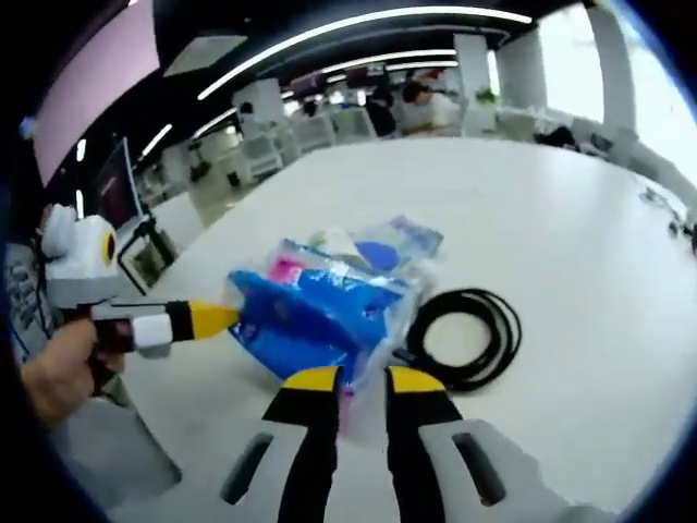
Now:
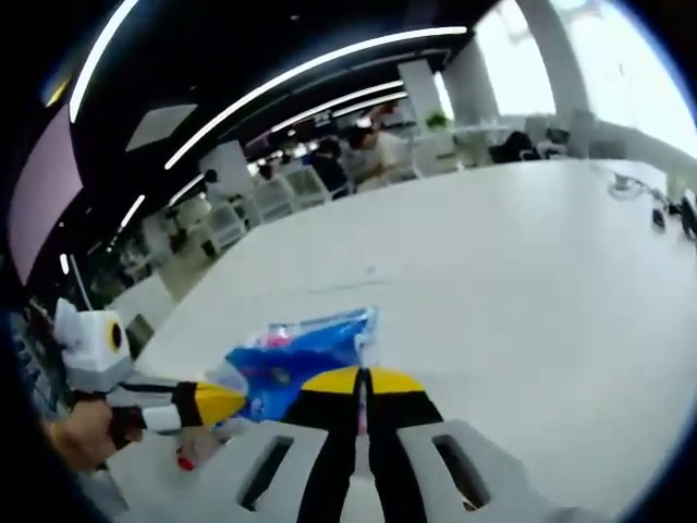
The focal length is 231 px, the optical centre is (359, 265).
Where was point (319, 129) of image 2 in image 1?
[370, 78]
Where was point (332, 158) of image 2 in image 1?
[385, 106]
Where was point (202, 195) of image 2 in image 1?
[230, 129]
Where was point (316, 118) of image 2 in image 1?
[369, 67]
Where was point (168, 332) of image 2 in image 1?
[230, 225]
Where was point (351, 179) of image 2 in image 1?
[399, 129]
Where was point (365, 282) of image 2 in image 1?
[474, 192]
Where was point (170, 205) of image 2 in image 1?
[195, 137]
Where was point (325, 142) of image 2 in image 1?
[377, 90]
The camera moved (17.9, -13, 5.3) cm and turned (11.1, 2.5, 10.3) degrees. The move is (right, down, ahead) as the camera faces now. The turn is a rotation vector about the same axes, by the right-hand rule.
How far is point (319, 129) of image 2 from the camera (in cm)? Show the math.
Same point in image 1: (370, 78)
Lens distortion: too large to triangulate
Depth ≈ 280.2 cm
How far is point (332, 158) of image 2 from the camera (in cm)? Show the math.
Same point in image 1: (385, 106)
Lens distortion: too large to triangulate
Depth ≈ 204.4 cm
